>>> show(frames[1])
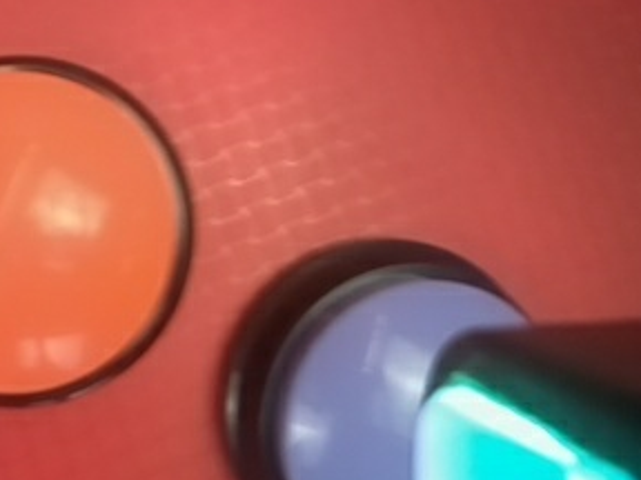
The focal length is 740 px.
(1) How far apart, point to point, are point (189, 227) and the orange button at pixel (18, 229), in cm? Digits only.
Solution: 4.2
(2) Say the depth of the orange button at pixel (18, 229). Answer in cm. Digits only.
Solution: 14.6
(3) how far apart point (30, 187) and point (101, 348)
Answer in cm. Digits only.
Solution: 3.7
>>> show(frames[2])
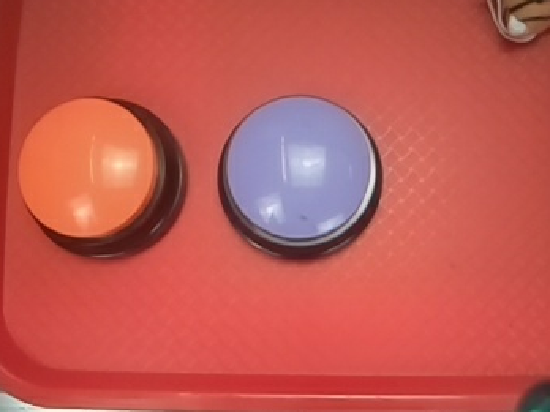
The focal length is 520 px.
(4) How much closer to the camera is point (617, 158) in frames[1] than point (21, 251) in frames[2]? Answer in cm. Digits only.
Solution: 5.7
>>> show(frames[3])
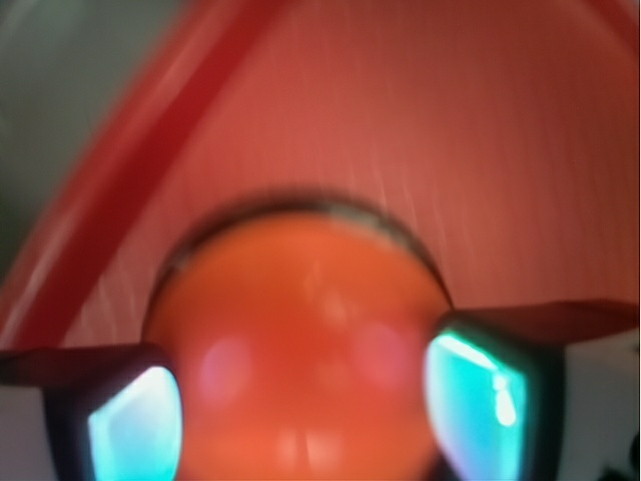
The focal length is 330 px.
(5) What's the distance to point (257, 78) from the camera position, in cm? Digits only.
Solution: 10.2
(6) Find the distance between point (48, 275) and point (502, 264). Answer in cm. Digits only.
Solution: 13.6
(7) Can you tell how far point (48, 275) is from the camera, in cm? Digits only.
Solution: 8.2
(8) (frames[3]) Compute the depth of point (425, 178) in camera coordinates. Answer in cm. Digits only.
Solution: 10.6
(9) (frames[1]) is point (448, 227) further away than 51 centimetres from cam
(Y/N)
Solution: N.
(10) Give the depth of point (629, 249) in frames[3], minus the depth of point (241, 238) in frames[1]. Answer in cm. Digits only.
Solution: -8.7
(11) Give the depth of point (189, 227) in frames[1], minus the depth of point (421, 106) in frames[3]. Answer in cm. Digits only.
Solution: 6.9
